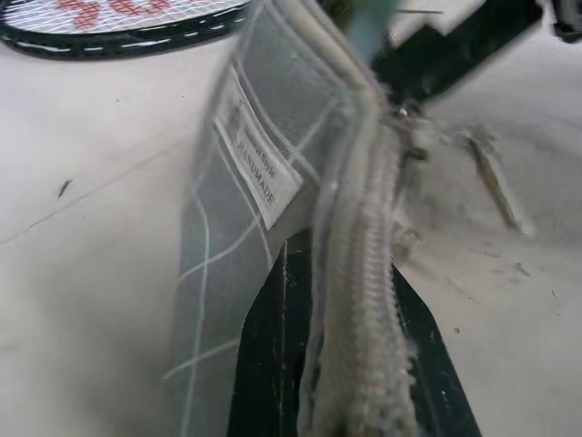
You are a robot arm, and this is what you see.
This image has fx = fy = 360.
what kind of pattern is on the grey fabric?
it has a grid of thin white lines.
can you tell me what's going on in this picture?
a close-up, slightly blurry view of dark gripper fingers at a grey zippered pouch above a pale, scuffed surface, with part of a racket behind it.
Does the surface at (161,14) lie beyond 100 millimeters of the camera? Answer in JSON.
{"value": true}
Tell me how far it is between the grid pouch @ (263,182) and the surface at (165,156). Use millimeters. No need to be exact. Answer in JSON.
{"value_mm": 142}
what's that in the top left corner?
it's part of a racket with a black frame and red markings on its strings.
